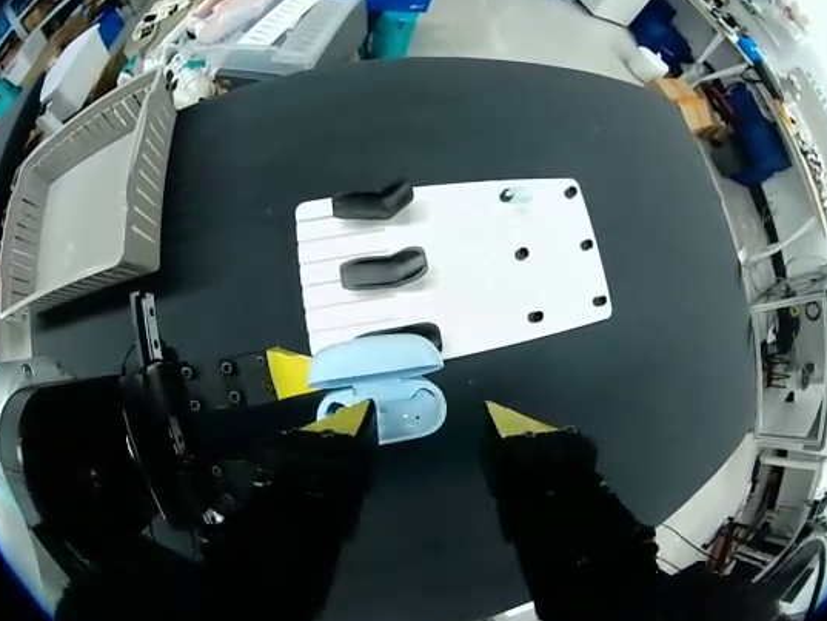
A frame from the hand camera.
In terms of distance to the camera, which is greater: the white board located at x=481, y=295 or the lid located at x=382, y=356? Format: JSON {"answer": "white board"}
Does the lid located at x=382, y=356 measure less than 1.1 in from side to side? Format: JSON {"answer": true}
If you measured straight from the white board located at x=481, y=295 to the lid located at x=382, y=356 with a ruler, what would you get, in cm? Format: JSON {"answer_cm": 19.2}
